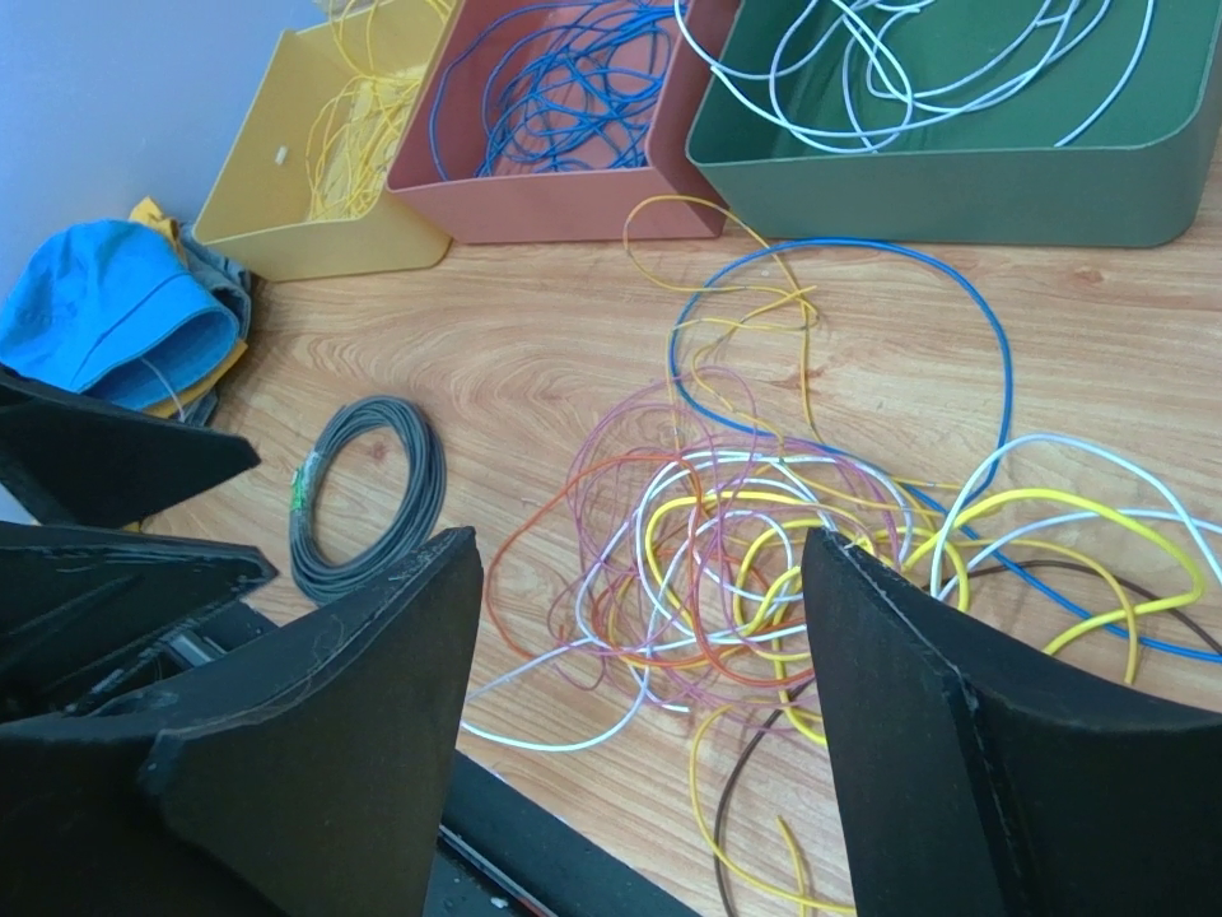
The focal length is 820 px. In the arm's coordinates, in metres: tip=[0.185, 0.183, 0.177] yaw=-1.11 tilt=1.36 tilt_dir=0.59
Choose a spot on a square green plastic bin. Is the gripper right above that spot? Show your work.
Square green plastic bin: pixel (976, 182)
Going straight down, the gripper lands at: (902, 688)
Error right in the picture: about 0.062 m
Error up in the picture: about 0.156 m
Picture right, in the arm's axes = (cos(yaw), sin(yaw)) = (cos(-1.11), sin(-1.11)) = (0.445, -0.896)
Picture up, in the arm's axes = (-sin(yaw), cos(yaw)) = (0.896, 0.445)
Move = error right * picture right + error up * picture up = 0.062 * (0.445, -0.896) + 0.156 * (0.896, 0.445) = (0.167, 0.014) m
Goal = tip + move = (0.185, 0.183) + (0.167, 0.014) = (0.352, 0.197) m
Length of the move = sqrt(0.167^2 + 0.014^2) = 0.168 m
Lined up (within 0.02 m)? 0.168 >= 0.02, so no
